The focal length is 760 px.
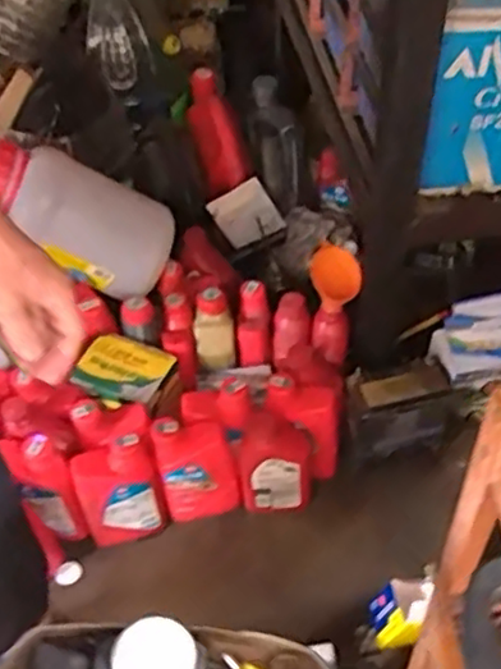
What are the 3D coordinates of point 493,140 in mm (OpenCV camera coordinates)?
(333, -261, 1055)

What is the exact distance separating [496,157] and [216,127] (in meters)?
0.642

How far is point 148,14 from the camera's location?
1.675 metres

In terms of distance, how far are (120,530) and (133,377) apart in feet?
0.791

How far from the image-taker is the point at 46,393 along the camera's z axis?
1.205m

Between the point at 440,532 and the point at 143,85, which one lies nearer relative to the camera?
the point at 440,532

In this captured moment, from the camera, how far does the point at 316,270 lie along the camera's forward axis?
4.126ft

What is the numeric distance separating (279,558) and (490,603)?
95.2cm

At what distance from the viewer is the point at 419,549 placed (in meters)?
1.281

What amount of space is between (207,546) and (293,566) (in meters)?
0.150

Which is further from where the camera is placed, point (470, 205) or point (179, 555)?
point (179, 555)

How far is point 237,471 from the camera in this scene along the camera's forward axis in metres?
1.226

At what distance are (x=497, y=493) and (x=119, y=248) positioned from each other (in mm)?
963

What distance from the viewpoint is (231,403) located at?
3.941 feet

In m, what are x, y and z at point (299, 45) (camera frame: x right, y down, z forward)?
(0.094, -0.504, 1.446)

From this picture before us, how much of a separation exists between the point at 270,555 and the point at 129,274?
1.719ft

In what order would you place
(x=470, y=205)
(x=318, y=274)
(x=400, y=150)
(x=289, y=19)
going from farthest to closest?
(x=289, y=19) > (x=318, y=274) > (x=470, y=205) > (x=400, y=150)

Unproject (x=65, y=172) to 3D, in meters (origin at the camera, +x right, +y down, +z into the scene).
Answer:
(-0.290, -0.253, 1.330)

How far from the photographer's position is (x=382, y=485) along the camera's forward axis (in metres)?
1.337

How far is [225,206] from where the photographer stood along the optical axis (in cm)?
156.6

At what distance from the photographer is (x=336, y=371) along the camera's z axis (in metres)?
1.278

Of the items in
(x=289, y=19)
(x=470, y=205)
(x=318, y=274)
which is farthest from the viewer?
(x=289, y=19)
